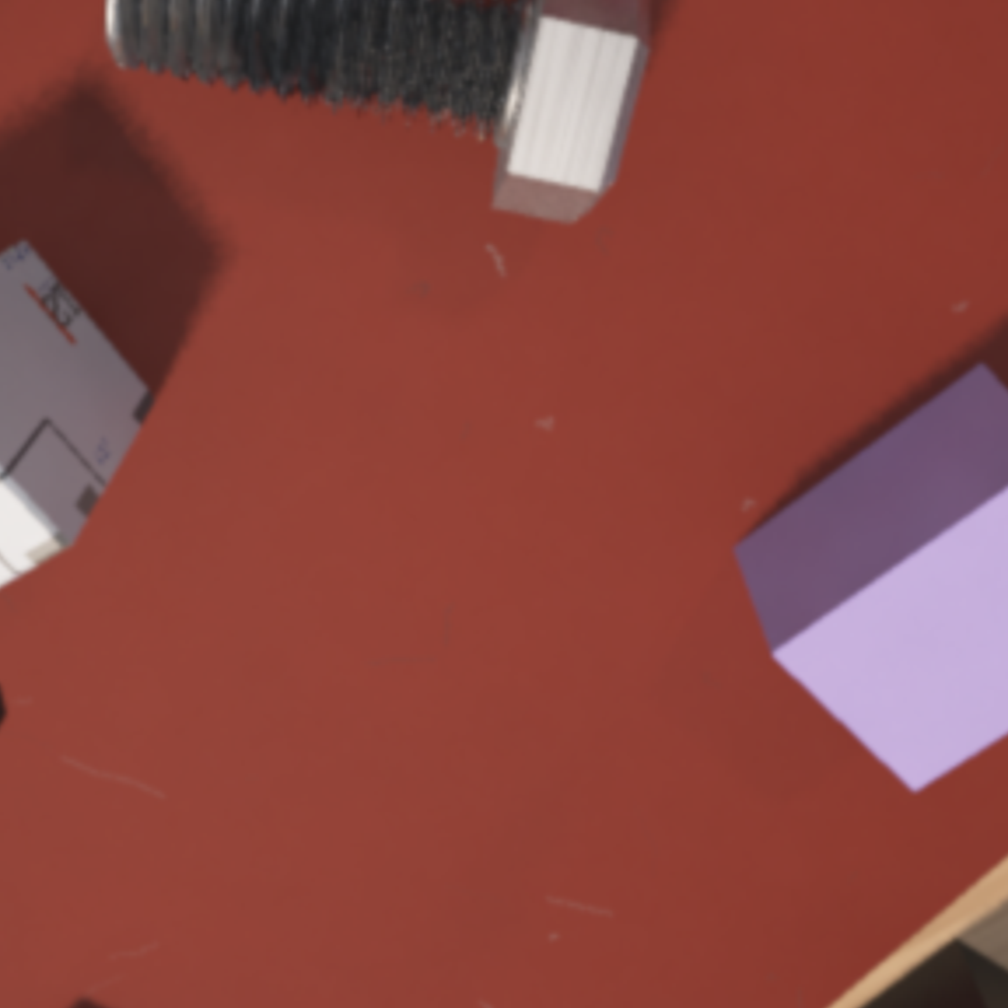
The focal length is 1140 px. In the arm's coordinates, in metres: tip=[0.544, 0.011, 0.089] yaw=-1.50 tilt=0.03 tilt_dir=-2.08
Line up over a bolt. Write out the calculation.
Bolt: at (400, 43)
Going straight down, the gripper lands at: (503, 356)
Error right in the image ≈ -0.012 m
Error up in the image ≈ 0.051 m
Image right, in the arm's axes = (cos(yaw), sin(yaw)) = (cos(-1.50), sin(-1.50)) = (0.071, -0.997)
Image up, in the arm's axes = (-sin(yaw), cos(yaw)) = (0.997, 0.071)
Move = error right × image right + error up × image up = -0.012 × (0.071, -0.997) + 0.051 × (0.997, 0.071) = (0.050, 0.016) m
Goal = tip + move = (0.544, 0.011) + (0.050, 0.016) = (0.594, 0.027) m
Length of the move = √(0.050² + 0.016²) = 0.052 m
Lined up already (within 0.02 m)? 0.052 ≥ 0.02, so no
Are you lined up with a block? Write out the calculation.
Block: at (953, 579)
Going straight down, the gripper lands at: (503, 356)
Error right in the image ≈ 0.064 m
Error up in the image ≈ -0.024 m
Image right, in the arm's axes = (cos(yaw), sin(yaw)) = (cos(-1.50), sin(-1.50)) = (0.071, -0.997)
Image up, in the arm's axes = (-sin(yaw), cos(yaw)) = (0.997, 0.071)
Move = error right × image right + error up × image up = 0.064 × (0.071, -0.997) + (-0.024) × (0.997, 0.071) = (-0.019, -0.066) m
Goal = tip + move = (0.544, 0.011) + (-0.019, -0.066) = (0.525, -0.055) m
Length of the move = √((-0.019)² + (-0.066)²) = 0.069 m
Lined up (within 0.02 m)? 0.069 ≥ 0.02, so no
